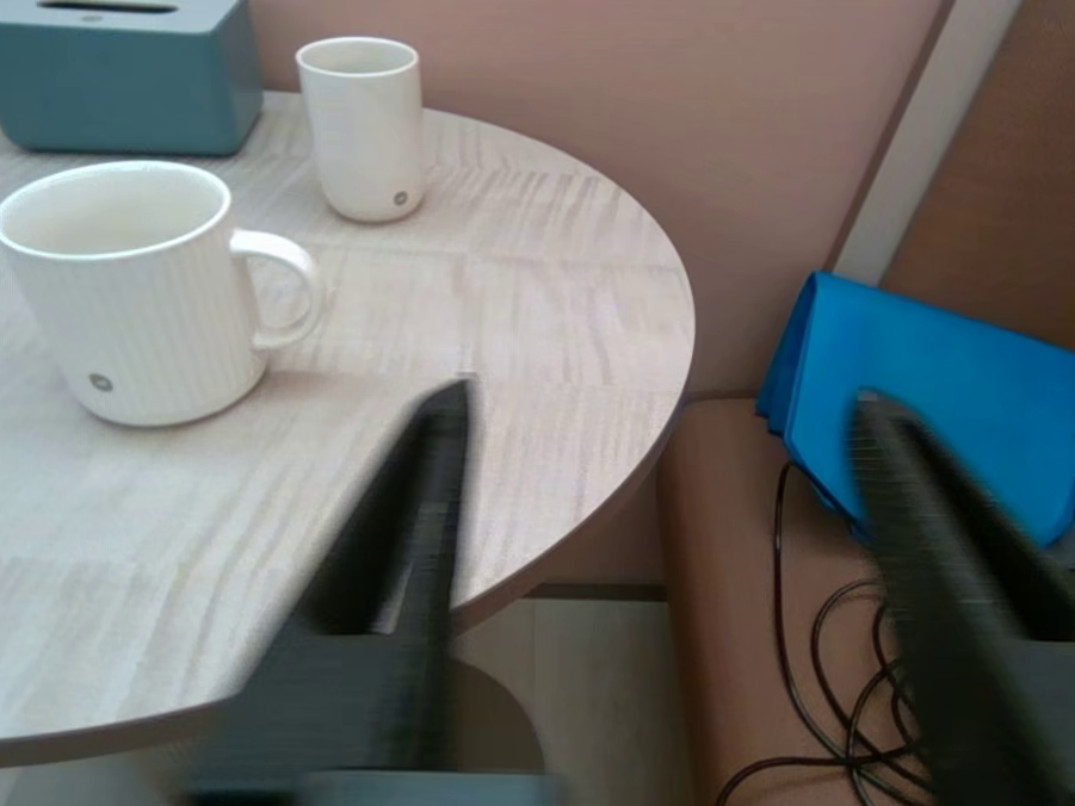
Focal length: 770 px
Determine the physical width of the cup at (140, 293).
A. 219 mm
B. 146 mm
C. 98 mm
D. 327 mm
C.
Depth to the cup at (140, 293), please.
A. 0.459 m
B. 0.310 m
B.
